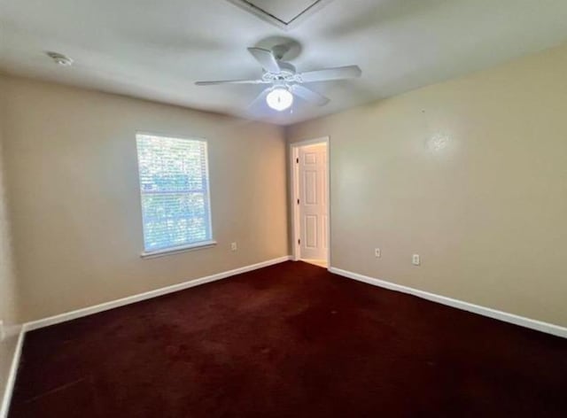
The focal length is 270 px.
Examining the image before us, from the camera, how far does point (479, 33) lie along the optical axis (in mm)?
1889

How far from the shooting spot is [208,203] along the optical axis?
12.3ft

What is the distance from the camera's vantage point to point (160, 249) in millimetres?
3320

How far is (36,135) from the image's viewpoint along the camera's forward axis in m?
2.51

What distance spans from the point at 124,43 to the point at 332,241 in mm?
3300

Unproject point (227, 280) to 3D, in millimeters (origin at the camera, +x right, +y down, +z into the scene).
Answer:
(-807, 1023, 3834)

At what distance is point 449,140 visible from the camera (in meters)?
2.77

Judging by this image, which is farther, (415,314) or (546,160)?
(415,314)

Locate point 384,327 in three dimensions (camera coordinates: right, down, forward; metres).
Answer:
(0.94, 1.10, 2.49)

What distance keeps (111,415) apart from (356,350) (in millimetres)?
1702

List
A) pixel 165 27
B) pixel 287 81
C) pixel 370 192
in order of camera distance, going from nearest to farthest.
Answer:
1. pixel 165 27
2. pixel 287 81
3. pixel 370 192

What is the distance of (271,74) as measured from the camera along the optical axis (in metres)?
2.03

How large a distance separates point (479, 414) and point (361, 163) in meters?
2.73

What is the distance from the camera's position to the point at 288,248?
4816 millimetres

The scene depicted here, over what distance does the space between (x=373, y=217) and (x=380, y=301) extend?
107cm

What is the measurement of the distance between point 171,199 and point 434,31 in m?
3.15

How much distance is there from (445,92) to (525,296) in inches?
81.9

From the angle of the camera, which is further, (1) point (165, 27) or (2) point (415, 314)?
(2) point (415, 314)

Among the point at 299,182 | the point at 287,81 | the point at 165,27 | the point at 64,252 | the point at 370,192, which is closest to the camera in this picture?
the point at 165,27

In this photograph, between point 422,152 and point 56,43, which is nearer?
point 56,43

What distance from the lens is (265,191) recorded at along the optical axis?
4387 mm

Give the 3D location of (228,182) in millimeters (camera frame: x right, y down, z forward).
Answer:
(-811, -383, 3916)

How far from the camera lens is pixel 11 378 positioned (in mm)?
1829
